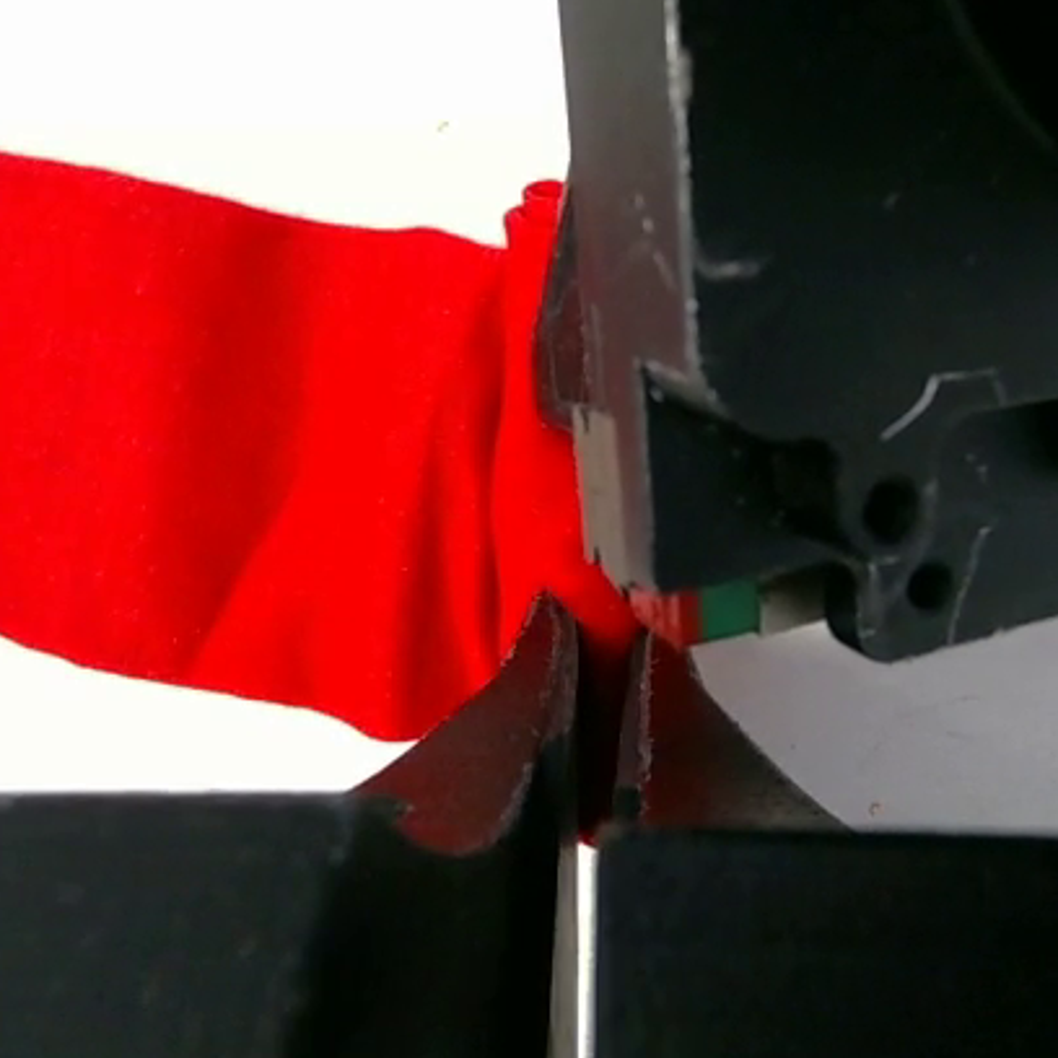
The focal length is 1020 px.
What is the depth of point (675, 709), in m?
0.099
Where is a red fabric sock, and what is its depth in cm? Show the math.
Pixel: (167, 434)
Opposite edges: (215, 689), (249, 207)
Apparent size = √((249 - 215)² + (689 - 207)²) = 483 px
Actual size ≈ 7.8 cm
Distance = focal length × actual size / apparent size = 1020 × 7.8 / 483 = 16.5 cm
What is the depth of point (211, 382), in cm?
16.3
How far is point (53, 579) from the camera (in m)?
0.166
